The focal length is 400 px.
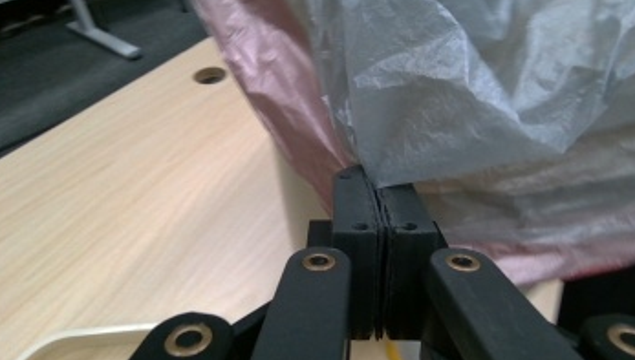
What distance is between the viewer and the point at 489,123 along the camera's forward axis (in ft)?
0.31

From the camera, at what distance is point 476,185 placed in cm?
11.3

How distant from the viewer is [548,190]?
0.359 feet

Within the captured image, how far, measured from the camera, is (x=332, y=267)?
7.1 cm

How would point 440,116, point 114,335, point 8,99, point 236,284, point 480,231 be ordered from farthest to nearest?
point 8,99
point 236,284
point 114,335
point 480,231
point 440,116

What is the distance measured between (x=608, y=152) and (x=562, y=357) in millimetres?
74

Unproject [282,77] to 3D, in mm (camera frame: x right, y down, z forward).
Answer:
(-11, -34, 134)

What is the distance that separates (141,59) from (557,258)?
202.0 centimetres

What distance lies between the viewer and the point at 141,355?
0.06 m

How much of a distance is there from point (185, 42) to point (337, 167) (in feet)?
6.67

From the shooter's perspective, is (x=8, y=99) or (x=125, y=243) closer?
(x=125, y=243)

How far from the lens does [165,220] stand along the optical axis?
413 millimetres

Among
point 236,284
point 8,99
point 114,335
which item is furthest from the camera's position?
point 8,99

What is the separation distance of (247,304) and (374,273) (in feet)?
0.95

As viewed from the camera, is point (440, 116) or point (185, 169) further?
point (185, 169)

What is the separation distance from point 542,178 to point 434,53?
0.05 meters

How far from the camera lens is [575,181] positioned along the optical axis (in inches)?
4.18

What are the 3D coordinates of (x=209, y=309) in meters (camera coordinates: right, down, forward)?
(-0.093, 0.112, 0.346)

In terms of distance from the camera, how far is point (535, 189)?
4.31 inches

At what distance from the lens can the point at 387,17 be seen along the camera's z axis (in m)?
0.10

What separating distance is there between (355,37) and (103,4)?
2.65 meters

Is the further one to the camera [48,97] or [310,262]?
[48,97]

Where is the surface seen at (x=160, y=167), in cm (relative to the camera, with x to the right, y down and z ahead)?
(-18.2, -1.5, 46.9)
